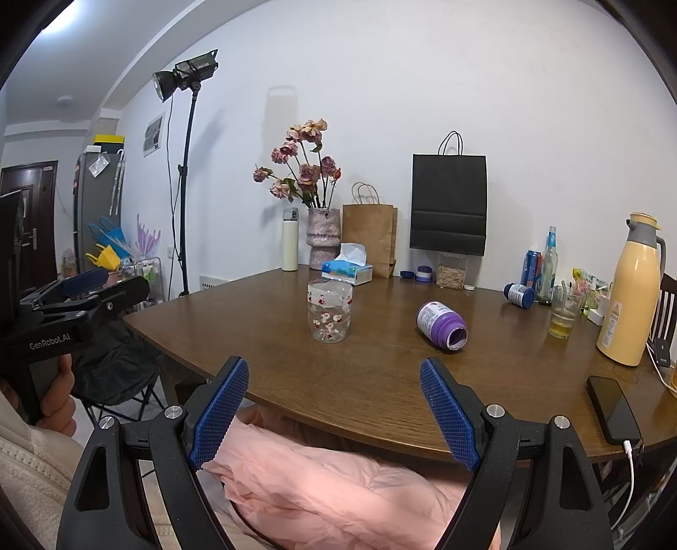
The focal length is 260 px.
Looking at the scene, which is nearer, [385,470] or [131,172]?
[385,470]

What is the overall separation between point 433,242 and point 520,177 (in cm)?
43.4

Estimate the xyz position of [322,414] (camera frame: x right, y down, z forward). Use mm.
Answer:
(-13, 134, 250)

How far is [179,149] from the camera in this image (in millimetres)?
1382

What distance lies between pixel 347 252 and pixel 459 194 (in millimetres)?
415

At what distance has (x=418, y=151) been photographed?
0.833 m

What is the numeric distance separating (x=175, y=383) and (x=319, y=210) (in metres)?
0.737

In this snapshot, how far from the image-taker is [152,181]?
1.574 m

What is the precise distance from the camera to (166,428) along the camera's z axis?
0.198 ft

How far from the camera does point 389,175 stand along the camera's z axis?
902 millimetres

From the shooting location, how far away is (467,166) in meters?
0.673

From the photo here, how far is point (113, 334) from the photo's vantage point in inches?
34.07

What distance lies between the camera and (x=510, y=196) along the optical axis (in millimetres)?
727

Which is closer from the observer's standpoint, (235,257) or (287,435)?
(287,435)

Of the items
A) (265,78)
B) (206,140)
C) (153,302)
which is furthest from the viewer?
(153,302)

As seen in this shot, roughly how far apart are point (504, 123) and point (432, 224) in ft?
1.707

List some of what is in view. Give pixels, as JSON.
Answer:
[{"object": "glass", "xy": [564, 312]}, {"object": "yellow thermos", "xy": [632, 291]}, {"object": "phone", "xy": [613, 408]}]

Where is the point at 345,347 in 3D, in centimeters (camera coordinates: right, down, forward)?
(1.8, 9.6, 40.1)
